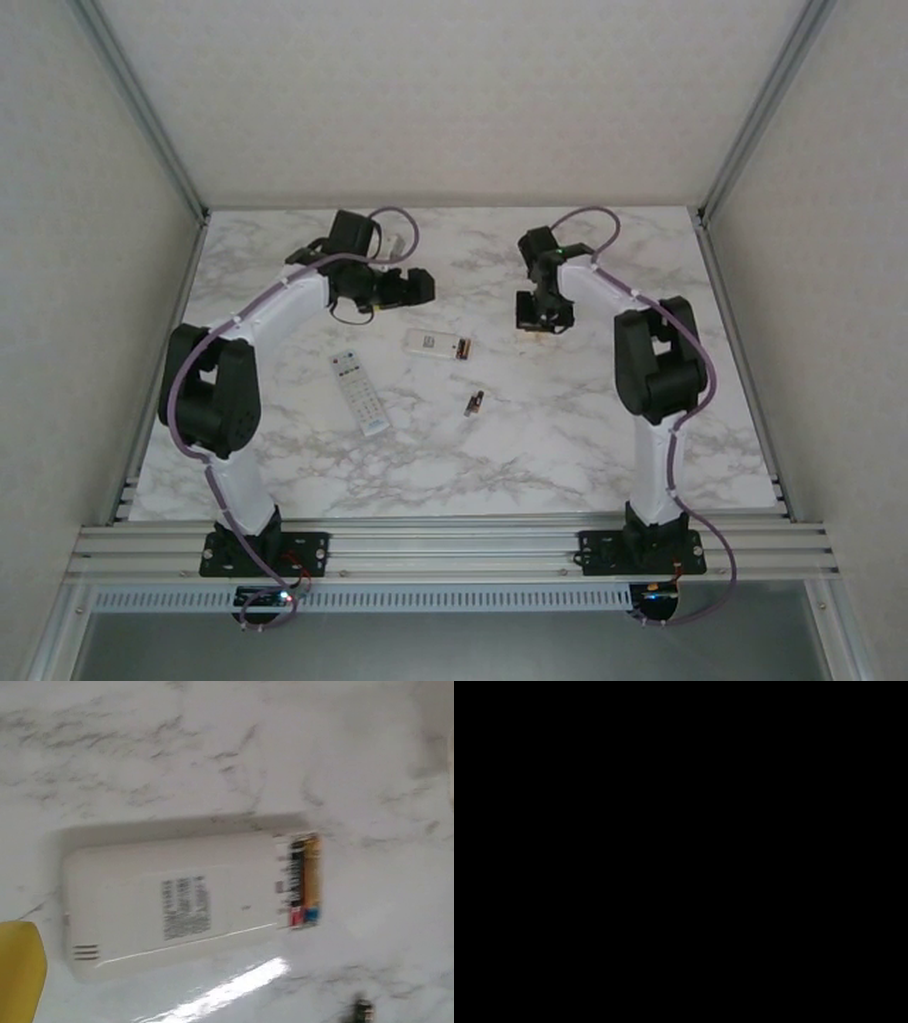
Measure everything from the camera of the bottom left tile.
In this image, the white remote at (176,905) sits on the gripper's left.
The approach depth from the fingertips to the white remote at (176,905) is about 0.08 m.
